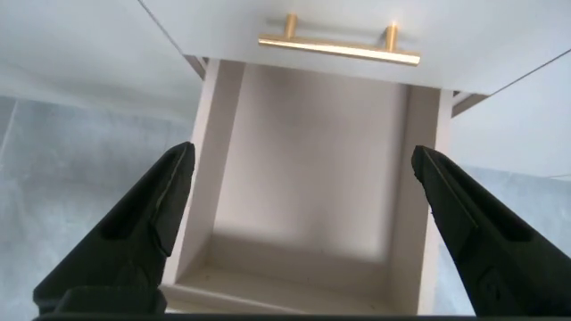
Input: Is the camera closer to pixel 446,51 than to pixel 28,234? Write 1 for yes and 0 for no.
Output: 1
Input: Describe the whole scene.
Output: The camera looks down on a pulled-out beige drawer with nothing inside it. A white surface with a gold bar handle is at the top, and a grey floor shows on both sides. Two black gripper fingers reach in from the lower left and right.
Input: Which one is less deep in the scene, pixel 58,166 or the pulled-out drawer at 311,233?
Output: pulled-out drawer at 311,233
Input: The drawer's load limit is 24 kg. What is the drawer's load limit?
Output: 24 kg
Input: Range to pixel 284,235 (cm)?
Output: 50.6
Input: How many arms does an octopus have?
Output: An octopus has eight arms.
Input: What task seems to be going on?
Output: A gripper seems to be opening or closing a drawer.
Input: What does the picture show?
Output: It shows an open, empty drawer below a white front with a gold bar handle, seen between two black gripper fingers.
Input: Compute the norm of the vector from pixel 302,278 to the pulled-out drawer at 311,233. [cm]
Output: 7.8
